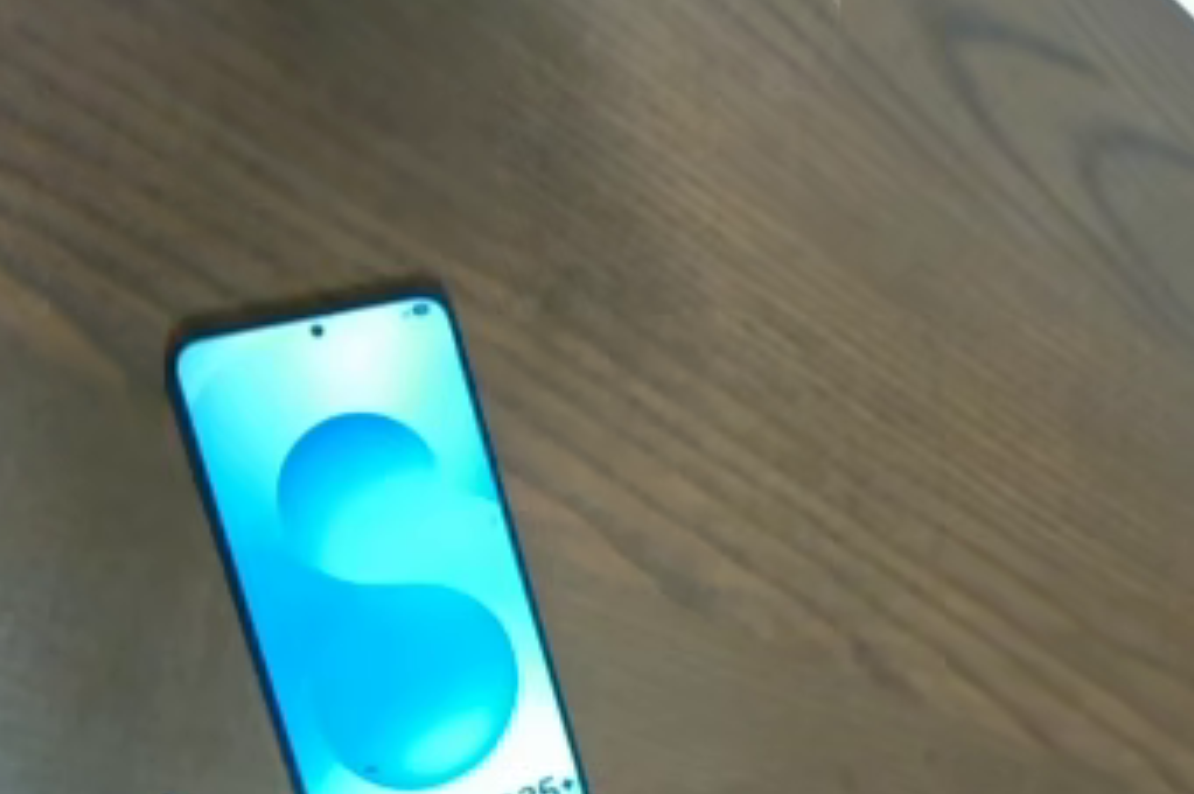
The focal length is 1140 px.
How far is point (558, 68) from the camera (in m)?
0.349
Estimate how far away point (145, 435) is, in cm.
28.0
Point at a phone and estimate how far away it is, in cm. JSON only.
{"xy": [327, 407], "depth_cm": 29.5}
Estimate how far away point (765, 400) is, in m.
0.385
